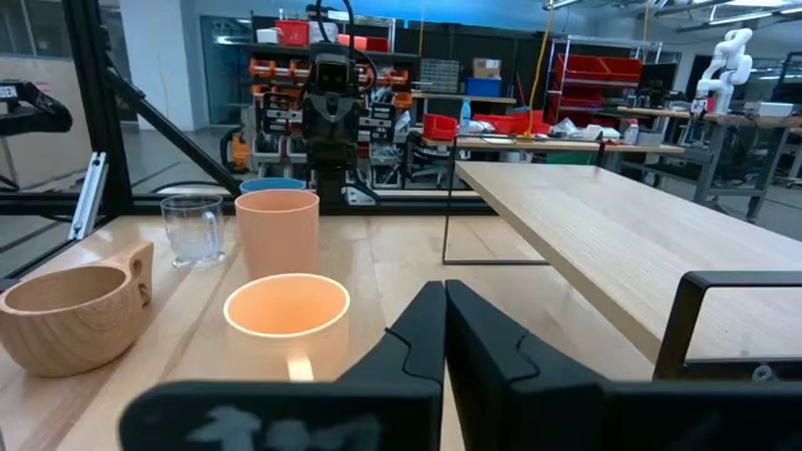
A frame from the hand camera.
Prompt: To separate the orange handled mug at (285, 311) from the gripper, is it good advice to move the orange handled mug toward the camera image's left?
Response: yes

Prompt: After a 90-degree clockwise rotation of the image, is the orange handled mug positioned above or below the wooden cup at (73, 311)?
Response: below

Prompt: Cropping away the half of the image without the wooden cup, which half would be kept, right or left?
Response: left

